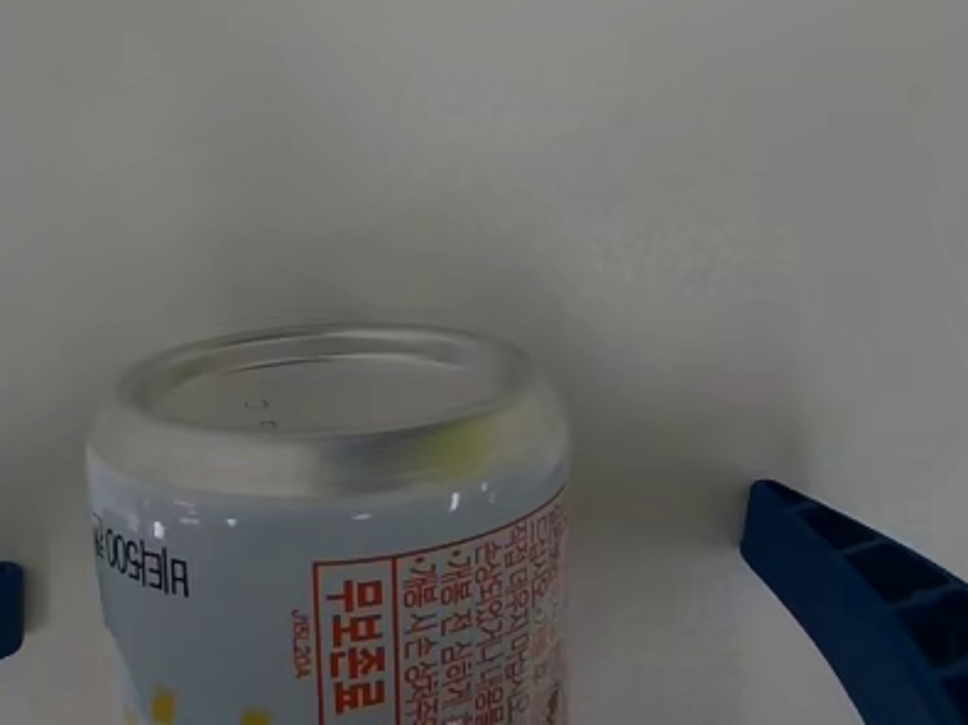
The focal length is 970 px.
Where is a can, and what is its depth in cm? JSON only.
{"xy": [334, 667], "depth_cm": 8.2}
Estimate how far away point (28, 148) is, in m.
0.126
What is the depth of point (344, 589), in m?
0.081
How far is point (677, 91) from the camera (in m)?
0.130
